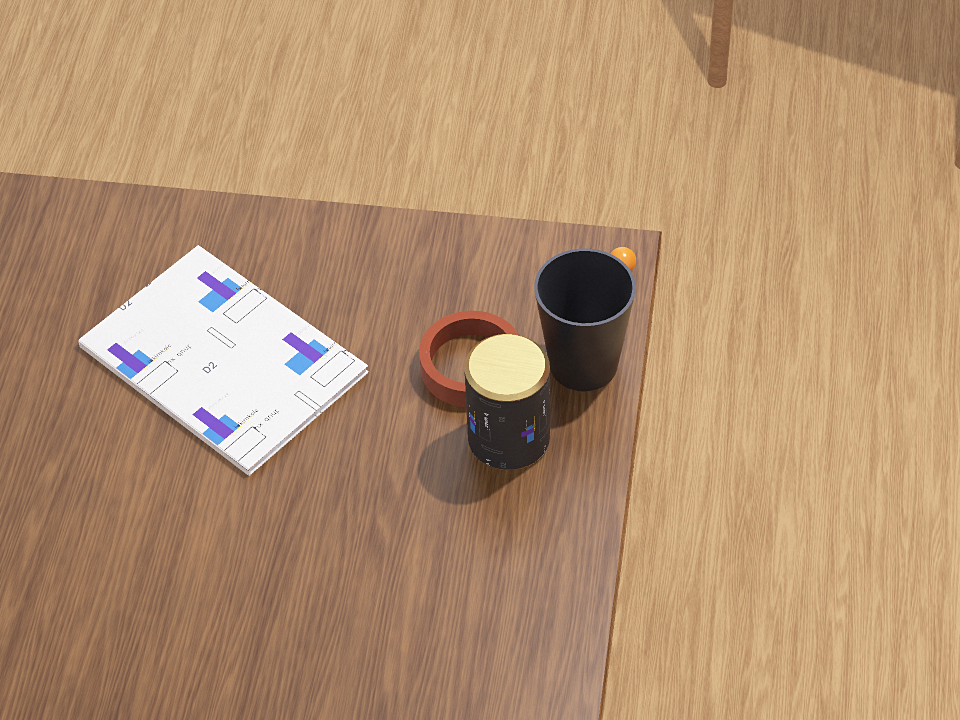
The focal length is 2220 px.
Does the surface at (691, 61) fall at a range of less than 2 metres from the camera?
no
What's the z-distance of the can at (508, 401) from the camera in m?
1.90 metres
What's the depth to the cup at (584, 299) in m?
2.04 metres
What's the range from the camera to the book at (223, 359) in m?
2.06 metres
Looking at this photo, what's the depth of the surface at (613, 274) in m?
2.00 metres
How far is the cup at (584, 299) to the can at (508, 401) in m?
0.18 metres
